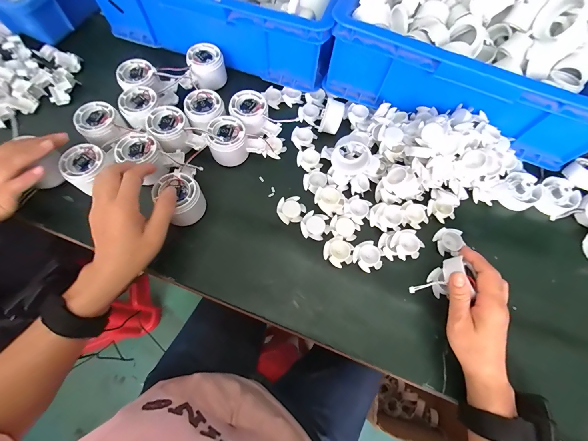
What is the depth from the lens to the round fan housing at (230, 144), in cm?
40.5
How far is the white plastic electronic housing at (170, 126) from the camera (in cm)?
40.4
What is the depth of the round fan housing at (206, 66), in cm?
46.6
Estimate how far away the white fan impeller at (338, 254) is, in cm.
36.8
